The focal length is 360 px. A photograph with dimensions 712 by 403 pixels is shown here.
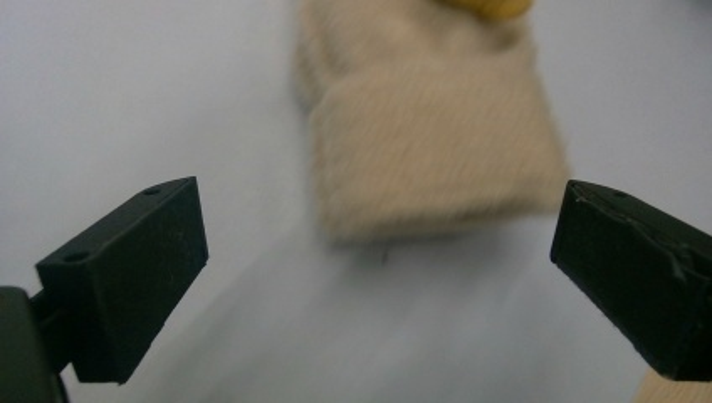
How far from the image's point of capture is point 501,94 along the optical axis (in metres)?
0.124

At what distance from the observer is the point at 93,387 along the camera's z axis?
0.100 m

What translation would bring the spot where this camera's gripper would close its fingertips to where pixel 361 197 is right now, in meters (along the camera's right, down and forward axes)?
(-0.008, -0.008, -0.001)

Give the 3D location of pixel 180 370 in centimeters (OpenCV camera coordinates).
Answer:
(-5.5, 5.3, 11.4)

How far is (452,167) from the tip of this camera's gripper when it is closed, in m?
0.026

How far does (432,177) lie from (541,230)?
67 millimetres

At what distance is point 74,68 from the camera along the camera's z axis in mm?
157

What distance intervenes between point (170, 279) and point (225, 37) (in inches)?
5.57

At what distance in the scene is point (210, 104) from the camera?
15.7 cm

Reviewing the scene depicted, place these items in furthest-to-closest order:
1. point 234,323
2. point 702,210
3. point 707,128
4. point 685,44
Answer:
1. point 685,44
2. point 707,128
3. point 702,210
4. point 234,323

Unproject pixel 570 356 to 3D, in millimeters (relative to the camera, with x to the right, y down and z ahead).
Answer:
(77, 55, 128)

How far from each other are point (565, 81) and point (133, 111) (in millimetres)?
205

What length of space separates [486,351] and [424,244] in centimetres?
4.3

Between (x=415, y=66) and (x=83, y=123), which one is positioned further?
(x=83, y=123)

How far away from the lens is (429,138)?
116mm

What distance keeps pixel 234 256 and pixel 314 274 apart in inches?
1.17

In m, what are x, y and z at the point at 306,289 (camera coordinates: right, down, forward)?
(-0.017, 0.031, 0.129)

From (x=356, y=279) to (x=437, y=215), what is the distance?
0.040 metres

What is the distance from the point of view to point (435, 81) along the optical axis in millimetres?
122

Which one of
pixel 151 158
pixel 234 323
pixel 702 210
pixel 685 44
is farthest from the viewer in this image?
pixel 685 44

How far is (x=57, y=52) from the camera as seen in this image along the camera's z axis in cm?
15.9

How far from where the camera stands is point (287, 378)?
0.380 ft

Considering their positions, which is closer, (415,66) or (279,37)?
(415,66)

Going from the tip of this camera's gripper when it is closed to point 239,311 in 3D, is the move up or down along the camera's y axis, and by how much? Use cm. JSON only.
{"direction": "down", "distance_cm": 3.1}

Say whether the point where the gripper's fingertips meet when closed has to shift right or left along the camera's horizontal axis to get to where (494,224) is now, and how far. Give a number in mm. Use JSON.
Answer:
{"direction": "right", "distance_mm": 47}

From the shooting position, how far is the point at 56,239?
4.97 inches

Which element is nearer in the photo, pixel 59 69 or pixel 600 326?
pixel 600 326
